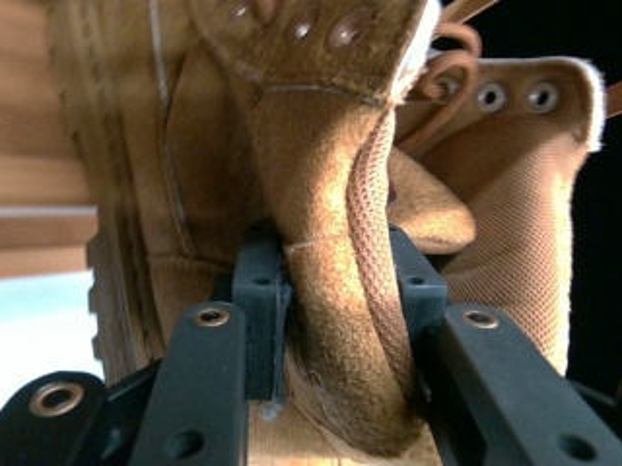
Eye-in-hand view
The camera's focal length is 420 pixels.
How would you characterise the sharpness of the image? Somewhat soft, with limited fine detail.
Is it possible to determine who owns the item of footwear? No, the photo does not indicate who owns it.
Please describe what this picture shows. The black jaws of a gripper are grasping part of a brown boot with metal eyelets, a curled lace and a mesh lining.
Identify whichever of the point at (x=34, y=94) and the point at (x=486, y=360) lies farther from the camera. point at (x=34, y=94)
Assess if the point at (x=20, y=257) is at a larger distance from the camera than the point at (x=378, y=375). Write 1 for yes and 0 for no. 1
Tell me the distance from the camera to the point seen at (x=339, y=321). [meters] 0.080
